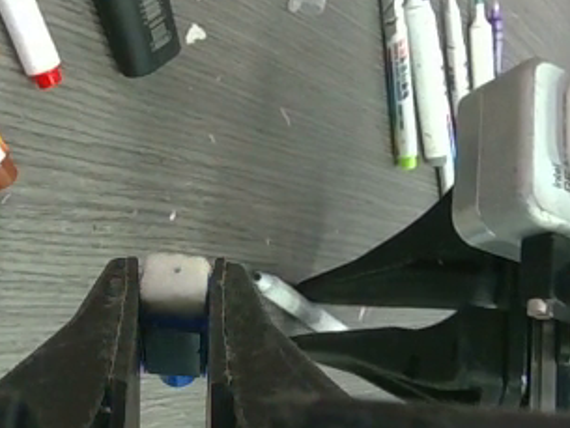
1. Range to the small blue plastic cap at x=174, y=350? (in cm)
12.7 centimetres
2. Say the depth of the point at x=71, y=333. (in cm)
10.2 centimetres
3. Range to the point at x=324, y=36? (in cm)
32.1 centimetres
